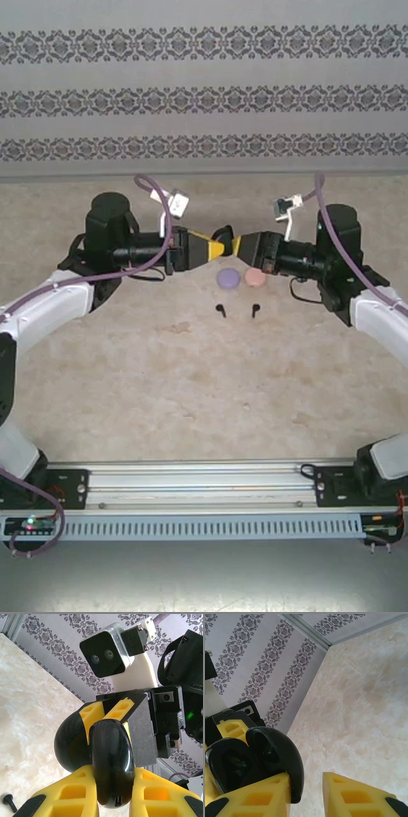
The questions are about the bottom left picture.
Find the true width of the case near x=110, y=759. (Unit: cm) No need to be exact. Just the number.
2
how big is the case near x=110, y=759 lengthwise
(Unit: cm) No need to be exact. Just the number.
4
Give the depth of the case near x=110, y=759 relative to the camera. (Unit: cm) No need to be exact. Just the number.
7
